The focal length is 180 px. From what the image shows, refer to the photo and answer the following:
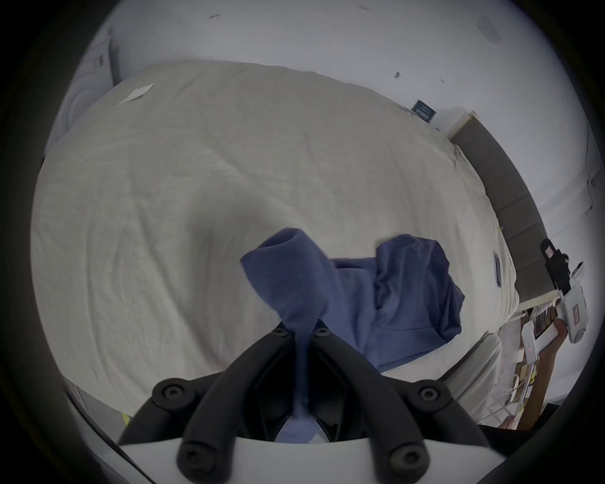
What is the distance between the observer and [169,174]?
21.9 centimetres

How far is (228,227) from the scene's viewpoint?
0.223 metres

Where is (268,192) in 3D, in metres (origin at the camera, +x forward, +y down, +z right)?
(0.258, -0.075, -0.052)

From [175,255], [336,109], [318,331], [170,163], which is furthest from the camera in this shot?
[336,109]

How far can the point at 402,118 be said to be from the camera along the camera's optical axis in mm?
614

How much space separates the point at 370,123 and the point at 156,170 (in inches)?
22.64

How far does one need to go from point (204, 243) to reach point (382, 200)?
321 mm

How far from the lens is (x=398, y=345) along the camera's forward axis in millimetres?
217

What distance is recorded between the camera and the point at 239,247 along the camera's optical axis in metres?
0.219

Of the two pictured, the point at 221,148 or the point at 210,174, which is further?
the point at 221,148

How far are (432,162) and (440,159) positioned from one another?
0.390 feet

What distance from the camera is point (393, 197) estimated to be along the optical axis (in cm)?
34.4

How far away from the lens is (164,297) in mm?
167

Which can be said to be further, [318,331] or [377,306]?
[377,306]

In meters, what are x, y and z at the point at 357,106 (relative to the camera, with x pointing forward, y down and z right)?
(0.505, -0.492, 0.197)

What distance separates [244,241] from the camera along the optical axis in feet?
0.733

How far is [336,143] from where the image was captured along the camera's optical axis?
35.3cm

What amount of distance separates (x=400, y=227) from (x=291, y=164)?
0.239 meters

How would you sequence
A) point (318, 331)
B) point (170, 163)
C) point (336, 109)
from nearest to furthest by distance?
point (318, 331) < point (170, 163) < point (336, 109)

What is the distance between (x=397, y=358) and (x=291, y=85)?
769mm

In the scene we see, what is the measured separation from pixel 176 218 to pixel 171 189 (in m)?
0.054

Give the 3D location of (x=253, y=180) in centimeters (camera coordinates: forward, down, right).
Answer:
(25.8, -9.6, -7.7)

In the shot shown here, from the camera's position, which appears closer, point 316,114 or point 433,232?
point 433,232
